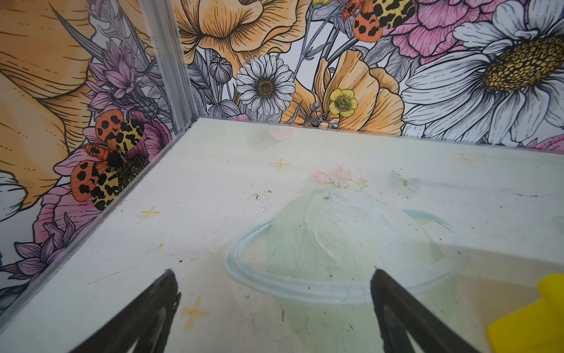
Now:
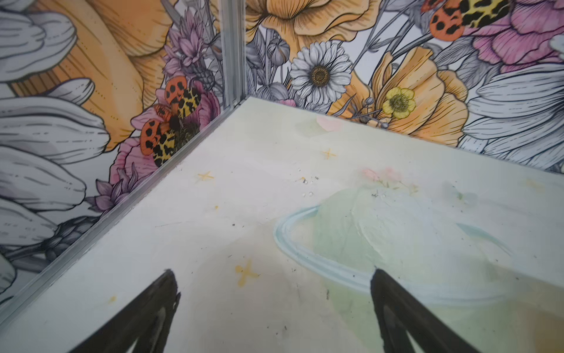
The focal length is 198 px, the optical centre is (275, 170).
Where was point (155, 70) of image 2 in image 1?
[77, 108]
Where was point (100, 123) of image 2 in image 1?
[9, 179]
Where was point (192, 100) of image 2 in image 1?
[133, 131]
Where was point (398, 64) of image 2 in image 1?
[334, 68]
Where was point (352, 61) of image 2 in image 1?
[292, 70]
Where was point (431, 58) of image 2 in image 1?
[361, 59]
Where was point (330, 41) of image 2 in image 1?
[268, 54]
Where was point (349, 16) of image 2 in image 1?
[280, 29]
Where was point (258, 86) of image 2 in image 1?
[208, 106]
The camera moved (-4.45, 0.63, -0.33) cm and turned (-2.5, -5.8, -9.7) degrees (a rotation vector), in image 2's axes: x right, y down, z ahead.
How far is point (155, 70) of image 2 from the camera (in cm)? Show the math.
In image 1: (77, 108)
Lens distortion: small, but non-square pixels can throw off triangulation
Estimated depth ≈ 29.0 cm
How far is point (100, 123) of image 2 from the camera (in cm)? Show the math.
In image 1: (9, 179)
Lens distortion: small
With the camera's turn undone = (9, 179) rotated by (2.5, 5.8, 9.7) degrees = (60, 132)
Parallax in x = 60 − 100 = -40 px
Pixels from centre = 60 − 275 = -215 px
Depth = (focal length × move right − pixels from centre × move ahead) ÷ parallax = (198 × (-4.45) − (-215) × (-0.33)) ÷ (-40) = (-881.1 − 70.95) ÷ (-40) = -952.05 ÷ (-40) = 23.8 cm
